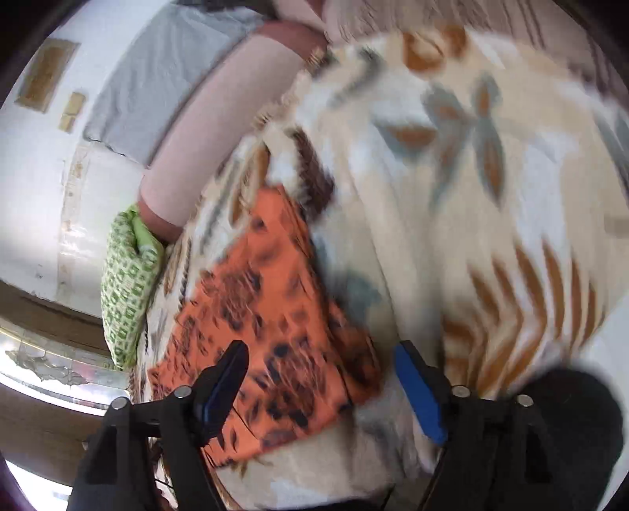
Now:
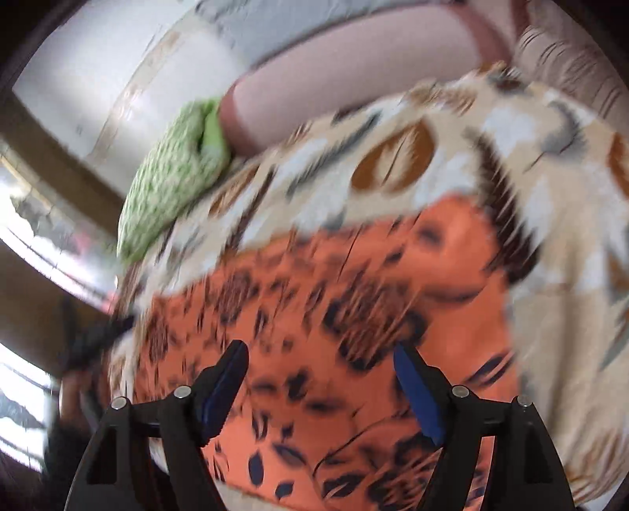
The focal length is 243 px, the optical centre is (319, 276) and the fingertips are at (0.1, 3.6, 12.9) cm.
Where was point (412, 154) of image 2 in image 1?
[257, 175]
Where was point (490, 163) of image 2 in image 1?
[299, 145]
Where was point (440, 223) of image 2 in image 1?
[260, 214]
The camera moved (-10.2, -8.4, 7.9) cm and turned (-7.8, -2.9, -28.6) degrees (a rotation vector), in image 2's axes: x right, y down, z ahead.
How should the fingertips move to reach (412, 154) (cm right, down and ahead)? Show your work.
Match in image 1: (257, 175)
Lens distortion: too large to triangulate
Estimated depth ≈ 27.1 cm
Right of the camera ≈ 12.1 cm
Down from the camera ≈ -15.9 cm
Offset = (right, down, depth) - fingertips = (12.1, -15.9, 27.1) - (0.1, 3.6, 12.9) = (12.0, -19.5, 14.2) cm
Between the fingers? no
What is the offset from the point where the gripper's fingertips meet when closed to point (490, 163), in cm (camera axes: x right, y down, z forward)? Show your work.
Match in image 1: (299, 145)
Lens distortion: too large to triangulate
Estimated depth ≈ 19.9 cm
Right of the camera ≈ 19.0 cm
Down from the camera ≈ -12.6 cm
Offset = (right, down, depth) - fingertips = (19.0, -12.6, 19.9) - (0.1, 3.6, 12.9) = (18.9, -16.2, 7.0) cm
Between the fingers? no
